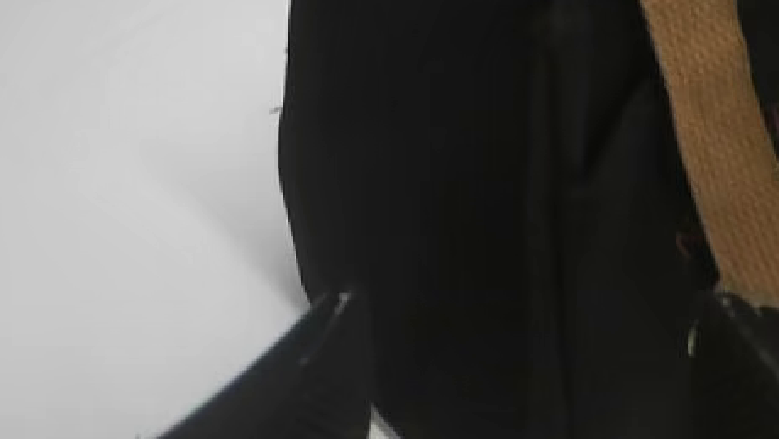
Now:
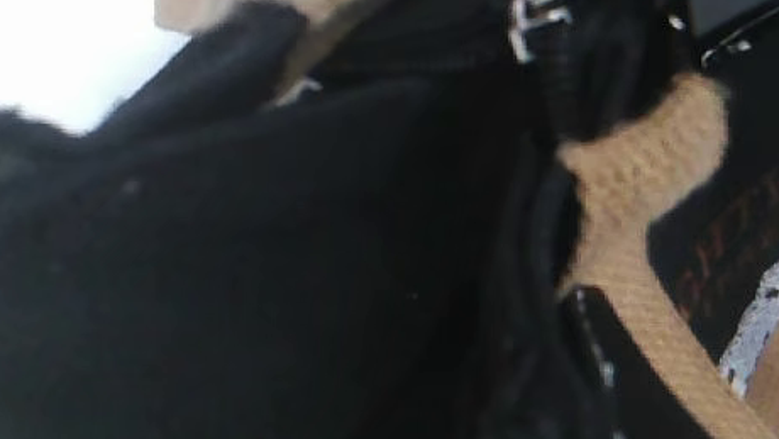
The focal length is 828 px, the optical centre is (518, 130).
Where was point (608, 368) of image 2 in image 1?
on the gripper
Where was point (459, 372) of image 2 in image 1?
on the gripper
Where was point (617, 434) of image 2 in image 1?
on the gripper
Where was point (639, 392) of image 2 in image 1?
on the gripper
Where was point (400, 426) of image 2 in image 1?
on the gripper
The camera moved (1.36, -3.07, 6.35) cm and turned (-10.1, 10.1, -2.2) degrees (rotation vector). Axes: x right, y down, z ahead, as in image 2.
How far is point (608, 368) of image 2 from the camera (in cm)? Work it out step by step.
Match in image 1: it moves with the camera, so can't triangulate
Estimated depth ≈ 9.1 cm
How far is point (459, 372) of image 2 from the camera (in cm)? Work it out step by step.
Match in image 1: it moves with the camera, so can't triangulate
Estimated depth ≈ 8.9 cm
